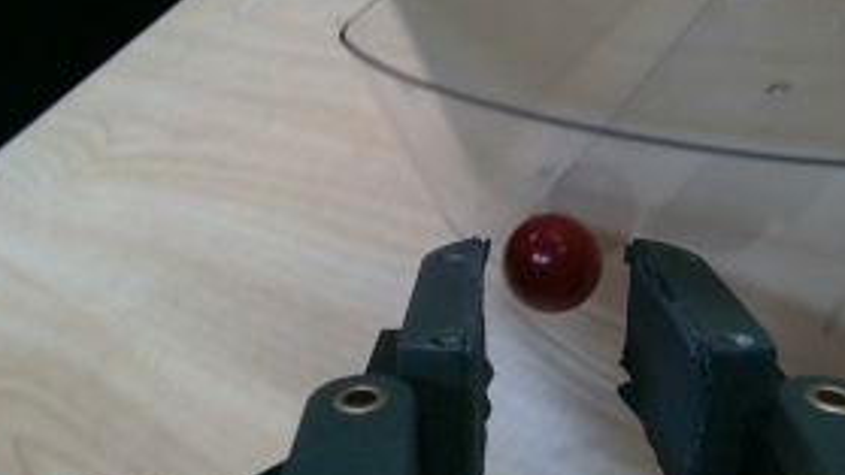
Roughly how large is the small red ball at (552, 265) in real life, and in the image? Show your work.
Real span ~ 1.8 cm
Endpoints: (552, 216), (552, 310)
Span in the image = 310 - 216 = 94 px
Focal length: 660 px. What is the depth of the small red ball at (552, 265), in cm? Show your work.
Distance = focal length * real span / span in the image = 660 * 1.8 / 94 = 12.6 cm
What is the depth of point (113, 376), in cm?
21.7
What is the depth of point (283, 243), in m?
0.233
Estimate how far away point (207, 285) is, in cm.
23.1
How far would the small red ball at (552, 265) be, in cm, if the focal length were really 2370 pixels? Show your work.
Distance = focal length * real span / span in the image = 2370 * 1.8 / 94 = 45.4 cm
